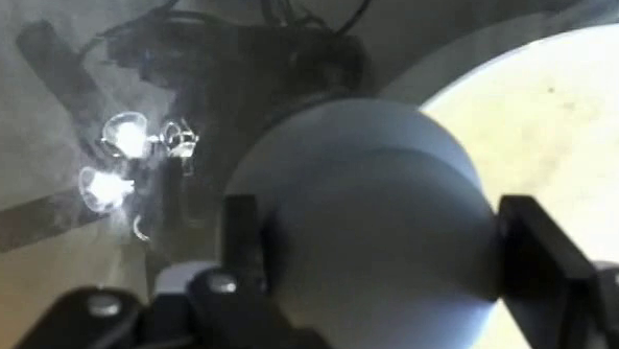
Operator: distance camera pixel (401, 277)
(in cm)
Robot: 16.1
Operator: is pixel (409, 155) closer than 30 centimetres to the camera
Robot: yes
Operator: Estimate the distance between the camera and pixel (293, 136). (in cm)
Robot: 17.2
Operator: What's the z-distance of pixel (54, 285) from the camera, in cm?
Robot: 26.5
